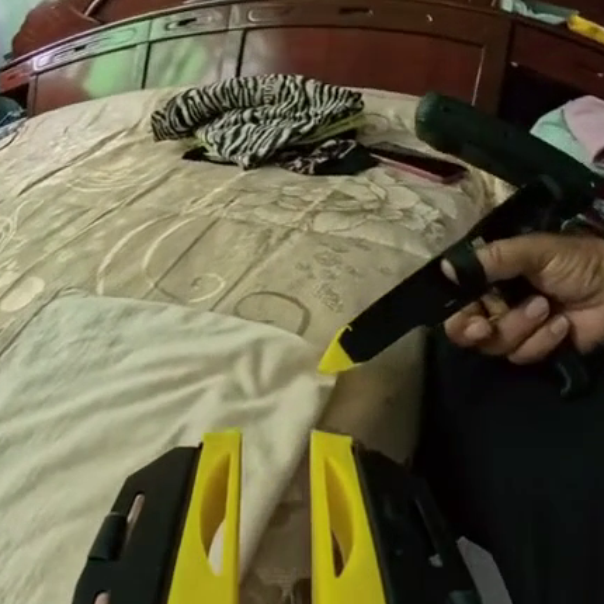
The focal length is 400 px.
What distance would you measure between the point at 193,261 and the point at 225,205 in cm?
17.9

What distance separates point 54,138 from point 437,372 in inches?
60.73

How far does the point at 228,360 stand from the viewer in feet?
1.170

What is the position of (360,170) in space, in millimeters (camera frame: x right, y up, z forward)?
(106, 246, 738)

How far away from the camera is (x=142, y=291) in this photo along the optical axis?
0.479m

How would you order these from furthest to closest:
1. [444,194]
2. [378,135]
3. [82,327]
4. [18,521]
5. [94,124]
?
[94,124] > [378,135] > [444,194] > [82,327] > [18,521]

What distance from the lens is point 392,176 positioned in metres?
0.715

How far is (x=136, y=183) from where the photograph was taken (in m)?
0.806

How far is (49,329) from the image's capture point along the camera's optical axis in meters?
0.415

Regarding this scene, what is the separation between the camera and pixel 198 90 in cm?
88.0

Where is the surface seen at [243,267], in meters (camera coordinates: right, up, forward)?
(-0.072, 0.045, 0.504)

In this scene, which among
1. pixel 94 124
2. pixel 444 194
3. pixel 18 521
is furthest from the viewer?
pixel 94 124

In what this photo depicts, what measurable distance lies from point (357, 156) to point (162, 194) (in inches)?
14.49

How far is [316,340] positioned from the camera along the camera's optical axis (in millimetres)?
384

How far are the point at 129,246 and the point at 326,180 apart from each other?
0.353 metres

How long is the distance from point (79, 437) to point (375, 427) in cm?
26.3

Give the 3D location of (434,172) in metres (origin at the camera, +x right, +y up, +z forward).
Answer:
(0.238, 0.249, 0.719)

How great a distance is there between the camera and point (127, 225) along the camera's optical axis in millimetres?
647

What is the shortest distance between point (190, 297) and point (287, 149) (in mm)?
473

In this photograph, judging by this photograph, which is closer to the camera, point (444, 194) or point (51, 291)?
point (51, 291)

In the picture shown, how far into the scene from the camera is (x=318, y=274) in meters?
0.478

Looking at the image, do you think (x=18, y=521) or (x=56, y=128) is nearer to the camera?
(x=18, y=521)

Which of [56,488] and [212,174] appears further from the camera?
[212,174]
